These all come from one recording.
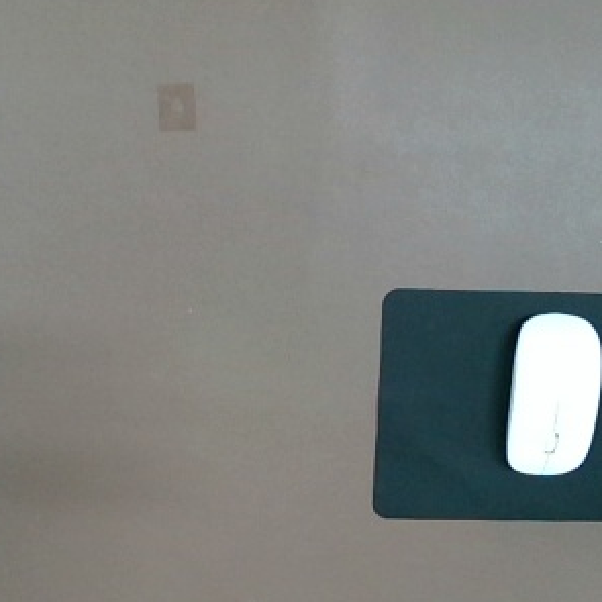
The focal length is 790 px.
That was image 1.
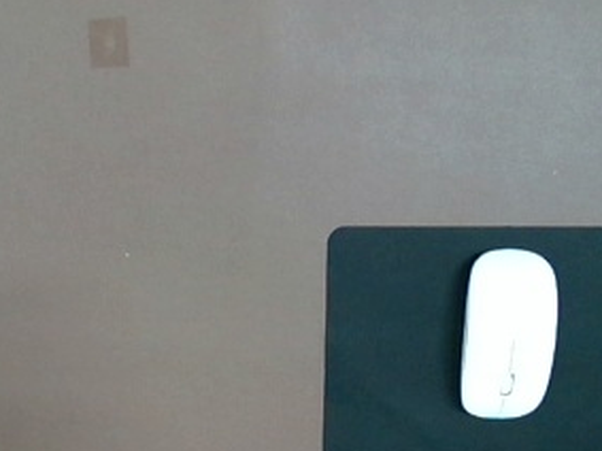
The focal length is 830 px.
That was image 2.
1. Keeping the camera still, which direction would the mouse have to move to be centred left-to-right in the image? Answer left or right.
left
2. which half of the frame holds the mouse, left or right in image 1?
right
